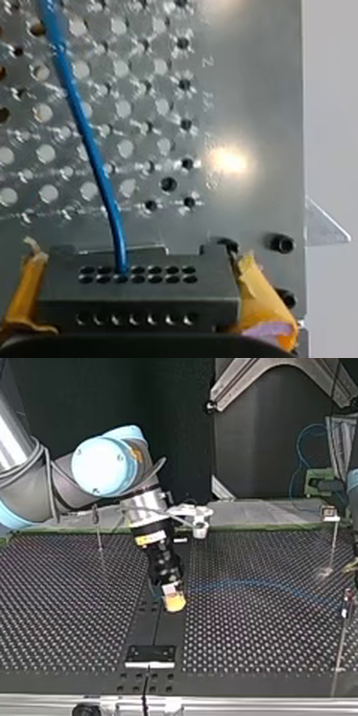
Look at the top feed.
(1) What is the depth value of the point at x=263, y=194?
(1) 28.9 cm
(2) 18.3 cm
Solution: (1) 28.9 cm
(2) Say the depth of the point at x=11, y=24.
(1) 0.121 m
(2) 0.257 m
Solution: (2) 0.257 m
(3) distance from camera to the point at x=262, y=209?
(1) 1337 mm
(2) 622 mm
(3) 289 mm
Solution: (3) 289 mm
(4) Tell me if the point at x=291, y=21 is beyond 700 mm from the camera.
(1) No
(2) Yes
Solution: (1) No
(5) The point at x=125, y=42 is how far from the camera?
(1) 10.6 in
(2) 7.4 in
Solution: (1) 10.6 in
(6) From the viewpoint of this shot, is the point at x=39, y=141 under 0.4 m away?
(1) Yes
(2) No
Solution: (1) Yes
